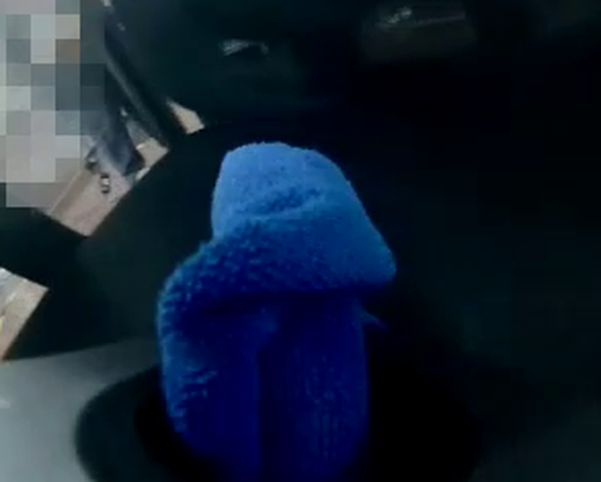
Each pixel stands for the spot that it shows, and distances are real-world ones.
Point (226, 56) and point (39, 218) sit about 210 mm from each other.
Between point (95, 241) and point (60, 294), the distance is 49 mm.
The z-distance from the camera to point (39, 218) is 216 mm.
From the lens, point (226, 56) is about 210 mm away.
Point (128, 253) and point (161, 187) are 65 mm apart.
